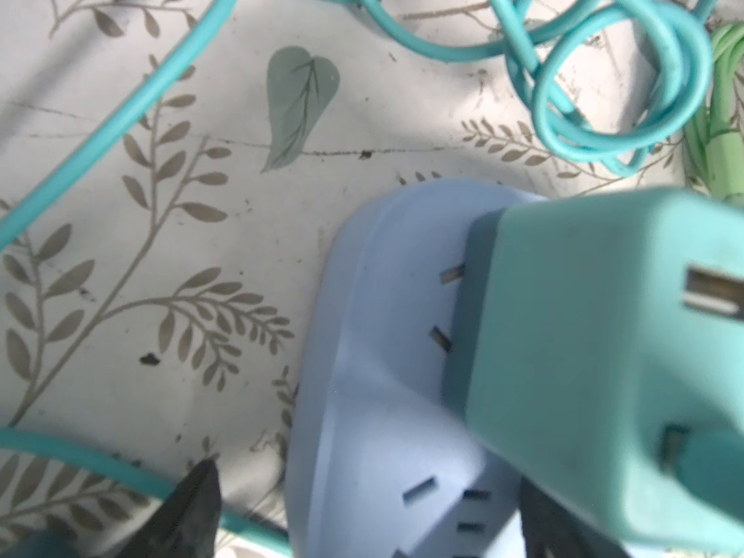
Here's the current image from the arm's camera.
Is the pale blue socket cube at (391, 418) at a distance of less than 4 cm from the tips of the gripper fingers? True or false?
True.

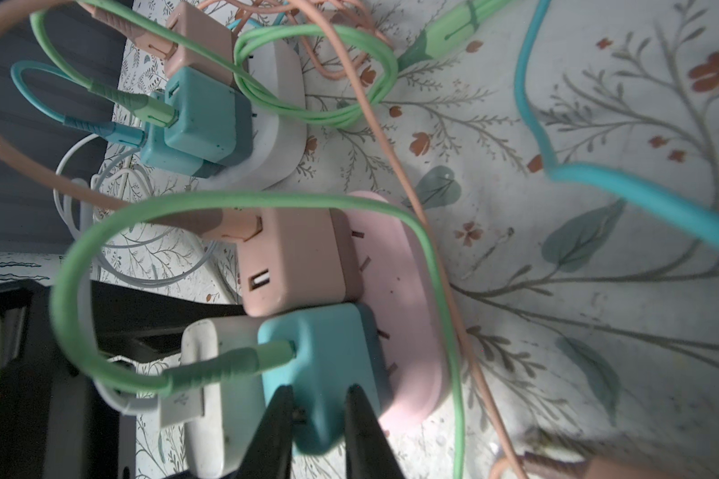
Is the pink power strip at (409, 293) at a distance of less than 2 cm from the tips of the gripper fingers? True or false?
False.

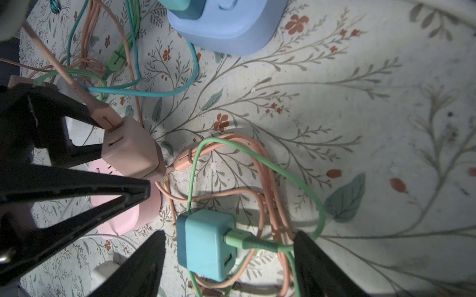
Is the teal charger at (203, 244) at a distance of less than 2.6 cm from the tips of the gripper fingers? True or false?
False.

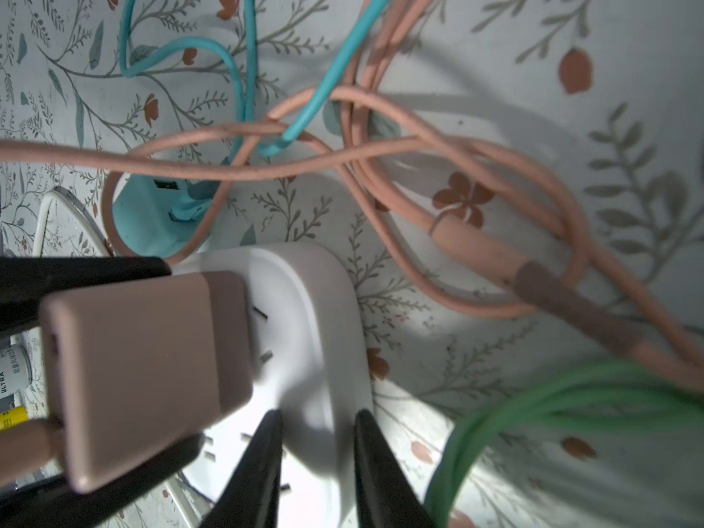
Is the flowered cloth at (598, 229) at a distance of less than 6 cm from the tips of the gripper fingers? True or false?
False.

